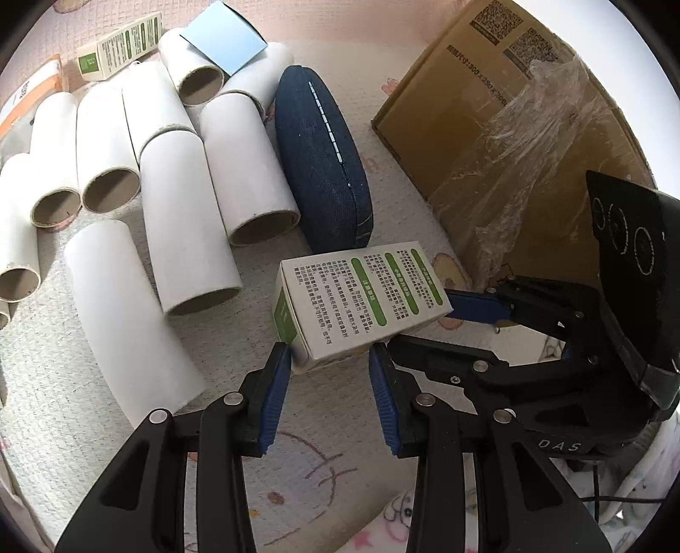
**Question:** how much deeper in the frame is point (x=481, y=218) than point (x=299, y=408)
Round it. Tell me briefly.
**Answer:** Looks like 2 in.

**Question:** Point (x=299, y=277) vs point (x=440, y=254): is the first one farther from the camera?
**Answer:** No.

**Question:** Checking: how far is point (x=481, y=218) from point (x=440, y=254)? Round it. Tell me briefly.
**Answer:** Around 2 in.

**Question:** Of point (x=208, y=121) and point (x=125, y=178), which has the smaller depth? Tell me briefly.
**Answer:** Point (x=125, y=178).

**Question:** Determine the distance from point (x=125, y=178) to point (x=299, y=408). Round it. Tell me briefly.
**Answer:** Just about 7 in.

